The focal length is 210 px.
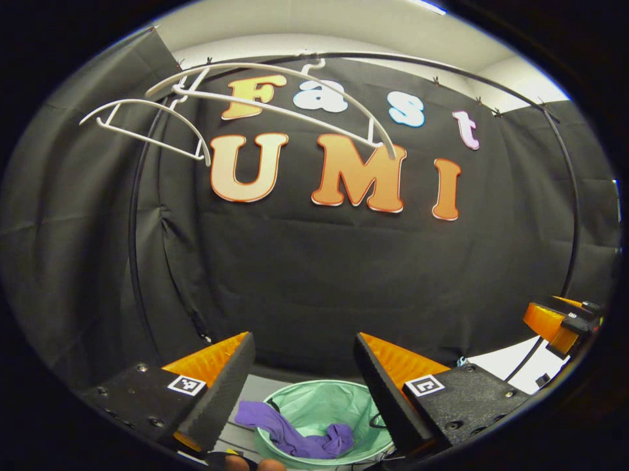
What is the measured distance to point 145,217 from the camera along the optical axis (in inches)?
23.23

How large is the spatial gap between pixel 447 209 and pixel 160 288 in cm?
115.5

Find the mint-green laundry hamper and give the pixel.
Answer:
(341, 402)

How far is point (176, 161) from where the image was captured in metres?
0.698

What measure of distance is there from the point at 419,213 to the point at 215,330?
1.038 meters

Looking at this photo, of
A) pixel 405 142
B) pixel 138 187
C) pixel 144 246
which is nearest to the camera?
pixel 138 187

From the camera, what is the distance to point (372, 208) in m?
0.729

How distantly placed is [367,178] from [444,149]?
0.386 metres

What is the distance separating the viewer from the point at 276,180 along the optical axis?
73.2 centimetres

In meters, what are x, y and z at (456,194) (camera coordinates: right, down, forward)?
(0.563, -0.185, 0.679)

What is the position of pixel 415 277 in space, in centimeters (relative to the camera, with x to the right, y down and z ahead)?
(39.0, 18.0, 72.5)

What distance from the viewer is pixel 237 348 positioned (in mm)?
116

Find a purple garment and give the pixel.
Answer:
(291, 432)

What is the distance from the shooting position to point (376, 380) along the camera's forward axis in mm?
87

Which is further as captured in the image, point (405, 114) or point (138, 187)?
point (405, 114)

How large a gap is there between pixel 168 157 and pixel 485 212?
1.346 meters

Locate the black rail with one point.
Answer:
(480, 77)

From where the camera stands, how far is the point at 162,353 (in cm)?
52.1

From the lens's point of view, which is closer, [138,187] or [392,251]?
[138,187]

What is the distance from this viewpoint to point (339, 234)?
0.740 m
